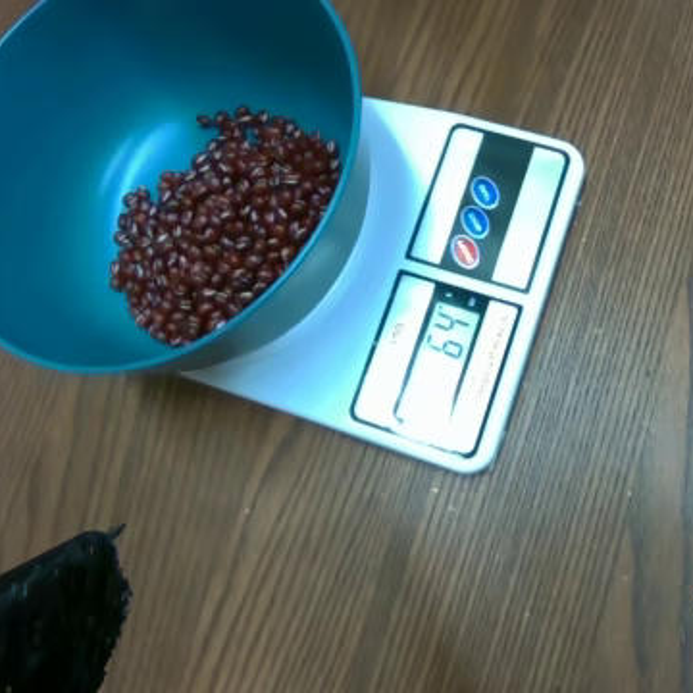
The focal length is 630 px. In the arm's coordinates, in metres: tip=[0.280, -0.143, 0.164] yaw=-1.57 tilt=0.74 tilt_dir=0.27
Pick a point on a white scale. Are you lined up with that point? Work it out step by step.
White scale: at (474, 366)
Going straight down, the gripper lands at: (523, 530)
Error right in the picture ~ -0.017 m
Error up in the picture ~ 0.066 m
Picture right, in the arm's axes = (cos(yaw), sin(yaw)) = (cos(-1.57), sin(-1.57)) = (0.001, -1.000)
Picture up, in the arm's axes = (-sin(yaw), cos(yaw)) = (1.000, 0.001)
Move = error right * picture right + error up * picture up = -0.017 * (0.001, -1.000) + 0.066 * (1.000, 0.001) = (0.066, 0.017) m
New position = tip + move = (0.280, -0.143) + (0.066, 0.017) = (0.346, -0.126) m
Distance to move = sqrt(0.066**2 + 0.017**2) = 0.068 m
Lined up (within 0.02 m)? 0.068 >= 0.02, so no
